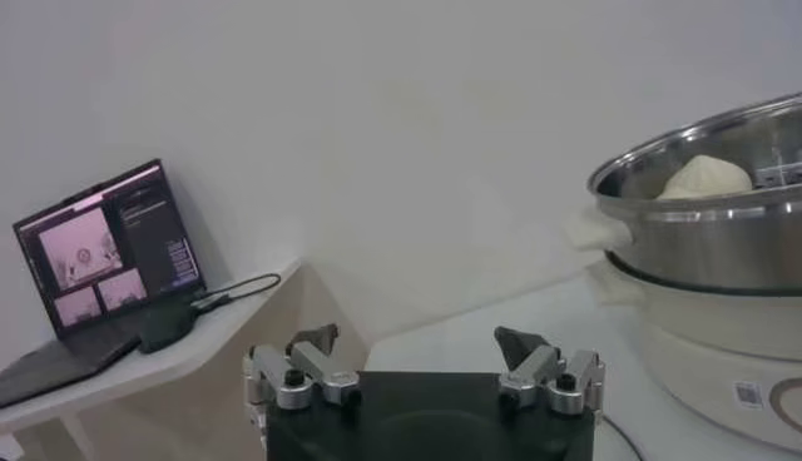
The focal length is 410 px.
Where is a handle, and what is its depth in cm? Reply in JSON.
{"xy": [597, 231], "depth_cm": 36.3}
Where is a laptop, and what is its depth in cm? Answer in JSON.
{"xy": [107, 248], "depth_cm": 75.4}
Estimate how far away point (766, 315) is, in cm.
27.8
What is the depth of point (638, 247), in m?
0.344
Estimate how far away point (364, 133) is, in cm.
68.4
